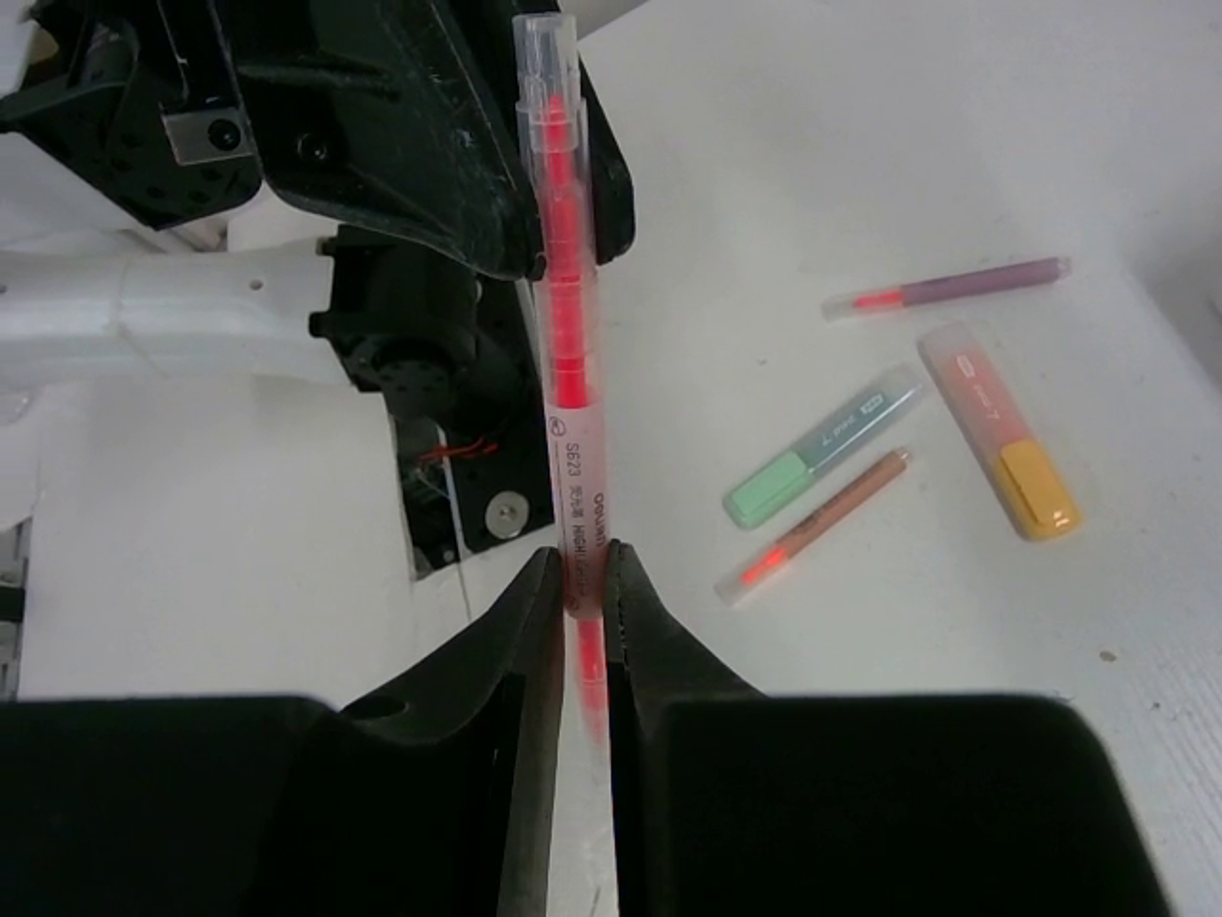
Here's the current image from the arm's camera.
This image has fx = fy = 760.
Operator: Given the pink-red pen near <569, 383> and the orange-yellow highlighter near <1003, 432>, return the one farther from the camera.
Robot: the orange-yellow highlighter
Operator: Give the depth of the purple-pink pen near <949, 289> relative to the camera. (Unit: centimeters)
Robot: roughly 39.9 cm
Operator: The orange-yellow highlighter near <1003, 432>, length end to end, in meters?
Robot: roughly 0.118 m
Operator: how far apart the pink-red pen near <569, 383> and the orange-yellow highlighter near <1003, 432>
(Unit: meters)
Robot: roughly 0.304 m
